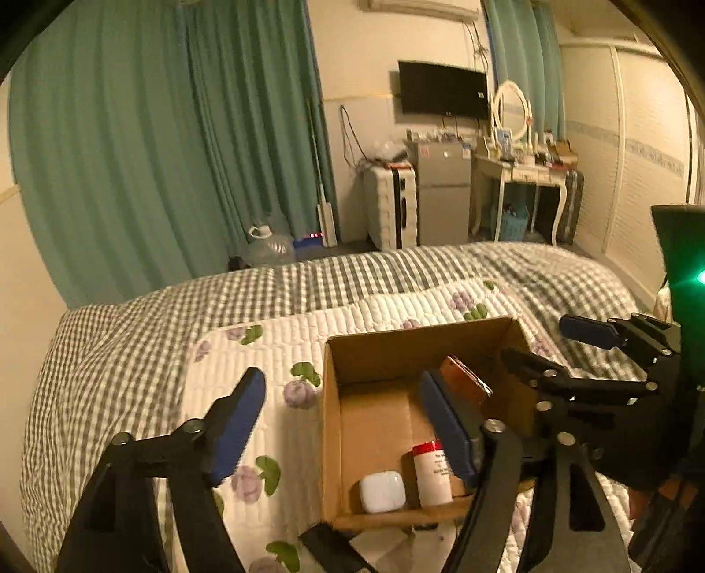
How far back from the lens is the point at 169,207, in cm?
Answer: Close to 120.2 centimeters.
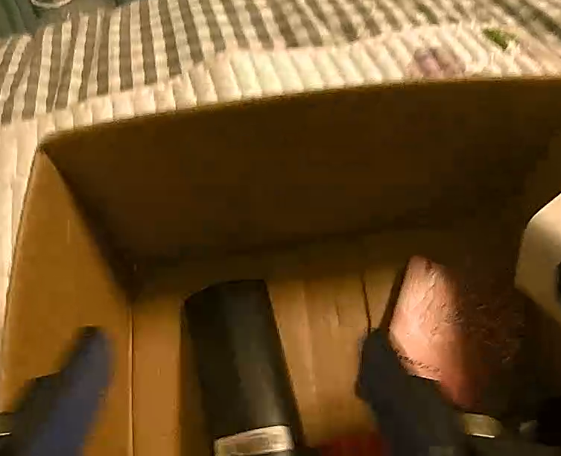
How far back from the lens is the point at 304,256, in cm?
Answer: Close to 23.5 centimeters.
